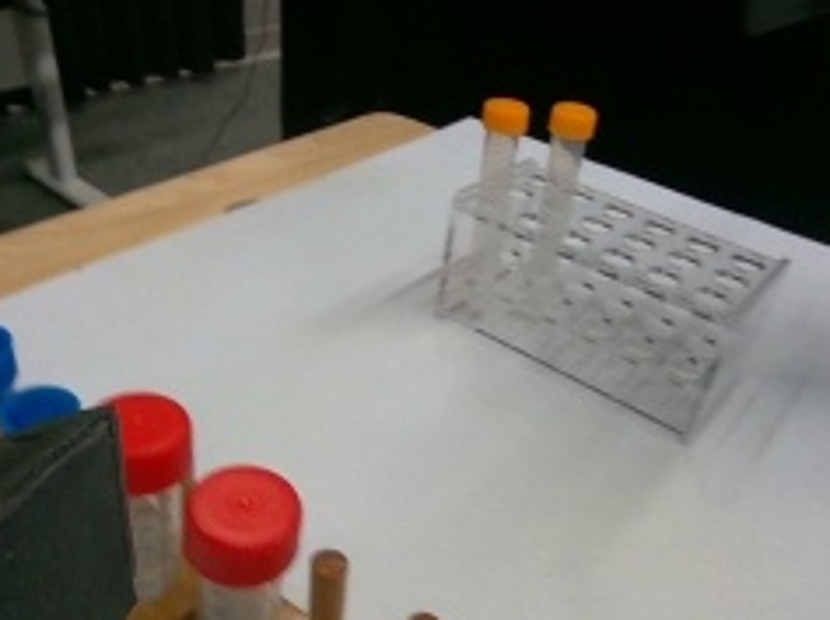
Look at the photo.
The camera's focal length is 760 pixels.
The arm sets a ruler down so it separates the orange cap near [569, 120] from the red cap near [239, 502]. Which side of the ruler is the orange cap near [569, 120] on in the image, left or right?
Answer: Right
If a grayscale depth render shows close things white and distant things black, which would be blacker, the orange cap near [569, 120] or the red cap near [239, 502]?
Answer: The orange cap
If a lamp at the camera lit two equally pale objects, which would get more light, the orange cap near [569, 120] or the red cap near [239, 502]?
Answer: The red cap
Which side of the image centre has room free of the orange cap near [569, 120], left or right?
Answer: Left
